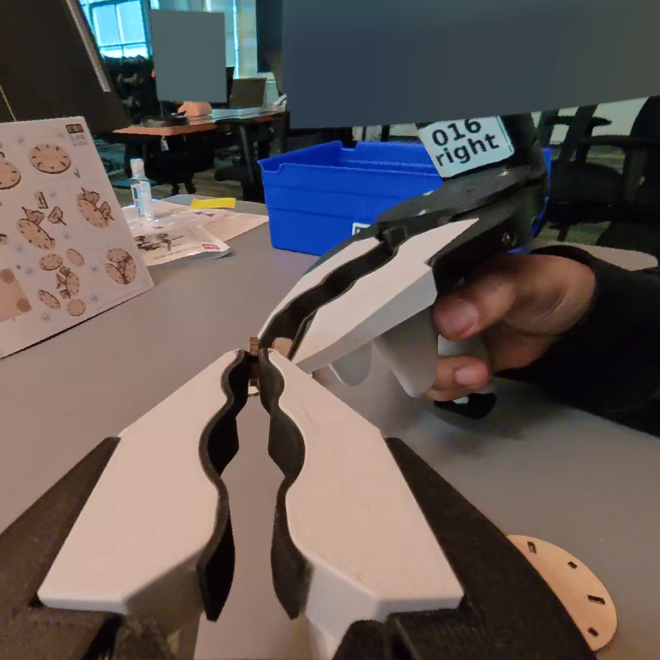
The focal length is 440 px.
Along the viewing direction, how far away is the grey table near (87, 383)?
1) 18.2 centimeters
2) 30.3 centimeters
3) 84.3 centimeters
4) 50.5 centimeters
2
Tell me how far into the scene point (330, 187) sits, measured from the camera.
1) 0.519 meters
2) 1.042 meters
1
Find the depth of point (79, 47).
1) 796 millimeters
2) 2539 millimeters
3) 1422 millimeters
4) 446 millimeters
4
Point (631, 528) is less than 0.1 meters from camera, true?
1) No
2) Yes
1
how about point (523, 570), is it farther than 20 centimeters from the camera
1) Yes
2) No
2
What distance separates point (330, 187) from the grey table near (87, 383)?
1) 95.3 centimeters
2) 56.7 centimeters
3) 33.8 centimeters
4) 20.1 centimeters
3
